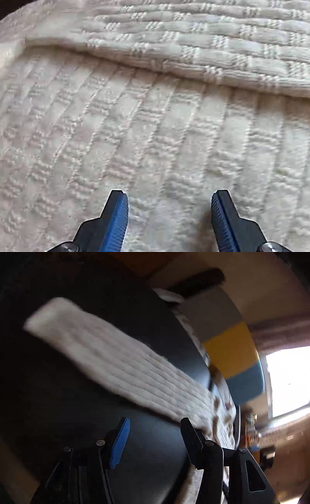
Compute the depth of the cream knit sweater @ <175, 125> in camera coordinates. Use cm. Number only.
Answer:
15.6
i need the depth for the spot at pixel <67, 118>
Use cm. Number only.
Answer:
17.8
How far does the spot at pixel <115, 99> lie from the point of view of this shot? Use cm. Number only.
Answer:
17.9
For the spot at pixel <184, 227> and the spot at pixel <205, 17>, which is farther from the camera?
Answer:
spot at pixel <205, 17>
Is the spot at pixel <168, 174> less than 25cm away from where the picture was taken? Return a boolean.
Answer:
True
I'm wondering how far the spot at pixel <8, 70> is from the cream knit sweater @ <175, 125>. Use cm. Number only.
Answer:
18.4
